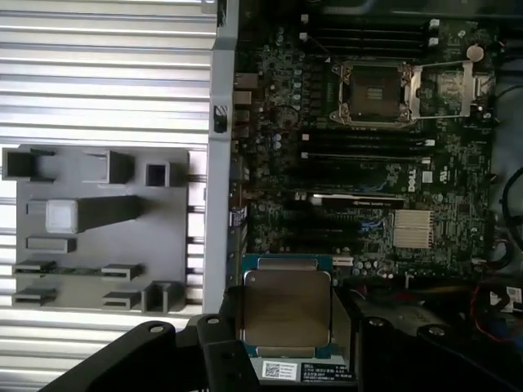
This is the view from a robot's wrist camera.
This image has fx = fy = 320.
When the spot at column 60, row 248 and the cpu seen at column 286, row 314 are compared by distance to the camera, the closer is the cpu seen at column 286, row 314.
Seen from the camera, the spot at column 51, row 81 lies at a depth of 0.41 meters.
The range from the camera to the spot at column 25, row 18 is 0.41 meters.
